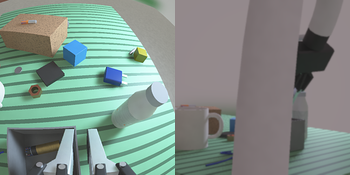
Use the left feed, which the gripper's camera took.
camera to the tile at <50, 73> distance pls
Approximately 0.251 metres.
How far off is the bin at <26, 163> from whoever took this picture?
Approximately 0.158 metres.
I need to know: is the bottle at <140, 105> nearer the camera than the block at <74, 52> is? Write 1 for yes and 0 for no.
1
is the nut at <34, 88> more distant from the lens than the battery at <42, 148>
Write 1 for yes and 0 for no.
1
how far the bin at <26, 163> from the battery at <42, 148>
Approximately 0.053 metres.
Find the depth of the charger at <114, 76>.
Approximately 0.261 metres.
